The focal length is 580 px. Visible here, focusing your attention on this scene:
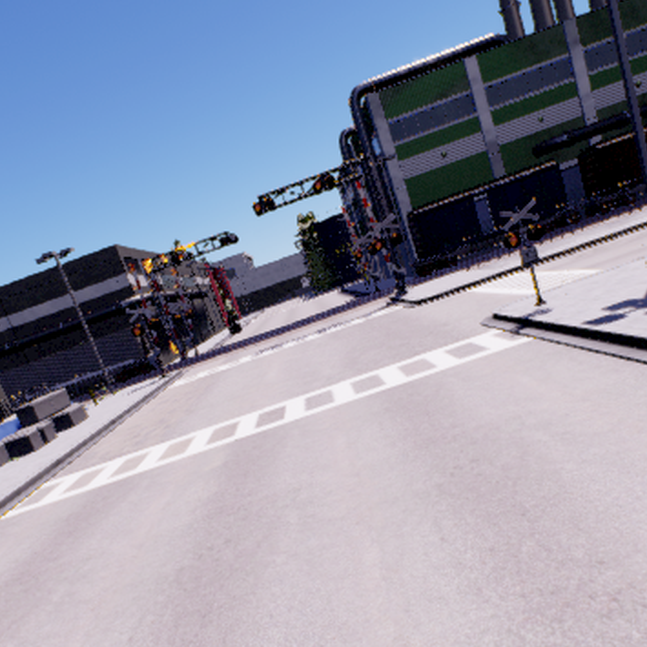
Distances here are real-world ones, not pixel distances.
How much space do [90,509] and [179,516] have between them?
3.74 m

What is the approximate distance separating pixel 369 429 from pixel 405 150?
4210 centimetres

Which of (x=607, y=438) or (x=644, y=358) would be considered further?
(x=644, y=358)

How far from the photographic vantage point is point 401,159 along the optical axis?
5021 centimetres

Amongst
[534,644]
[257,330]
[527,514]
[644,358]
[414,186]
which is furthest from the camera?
[257,330]

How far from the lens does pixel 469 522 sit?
21.2 feet

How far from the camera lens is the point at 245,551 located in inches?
299

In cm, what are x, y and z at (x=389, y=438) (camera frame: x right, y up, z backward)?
(120, -215, -1051)

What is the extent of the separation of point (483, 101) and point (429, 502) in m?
48.2

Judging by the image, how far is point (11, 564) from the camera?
34.1 feet

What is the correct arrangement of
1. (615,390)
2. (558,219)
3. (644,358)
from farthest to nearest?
(558,219), (644,358), (615,390)

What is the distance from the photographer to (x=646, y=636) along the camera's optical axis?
3965mm

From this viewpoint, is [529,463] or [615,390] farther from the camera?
[615,390]

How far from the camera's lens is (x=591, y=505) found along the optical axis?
599 centimetres

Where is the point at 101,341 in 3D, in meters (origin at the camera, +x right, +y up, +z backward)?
(-17.50, -1.67, -45.55)

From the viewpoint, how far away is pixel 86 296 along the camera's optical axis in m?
50.0

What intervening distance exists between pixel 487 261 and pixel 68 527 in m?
36.3

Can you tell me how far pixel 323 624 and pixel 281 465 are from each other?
5.75 metres

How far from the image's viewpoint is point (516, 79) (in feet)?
165

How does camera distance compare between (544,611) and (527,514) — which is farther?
(527,514)

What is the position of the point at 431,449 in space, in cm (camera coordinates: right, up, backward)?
(173, -206, -923)

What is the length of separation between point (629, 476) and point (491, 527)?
1634 mm

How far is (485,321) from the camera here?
19090mm
